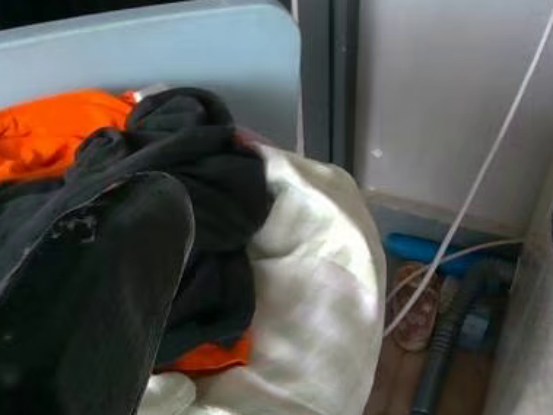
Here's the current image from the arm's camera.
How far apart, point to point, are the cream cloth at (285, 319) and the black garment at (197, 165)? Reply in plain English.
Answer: 10.0 centimeters
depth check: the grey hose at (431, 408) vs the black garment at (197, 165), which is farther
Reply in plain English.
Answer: The grey hose, by depth.
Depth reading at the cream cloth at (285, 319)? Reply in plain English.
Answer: That's 31.9 centimeters.
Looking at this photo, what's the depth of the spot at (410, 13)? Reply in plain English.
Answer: Looks like 82.3 centimeters.
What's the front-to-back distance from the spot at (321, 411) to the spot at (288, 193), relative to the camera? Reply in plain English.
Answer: Roughly 6.3 centimeters farther from the camera.
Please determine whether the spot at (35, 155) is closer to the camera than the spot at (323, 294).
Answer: No.
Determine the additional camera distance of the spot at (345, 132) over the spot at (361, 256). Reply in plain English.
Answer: Roughly 63.5 centimeters farther from the camera.
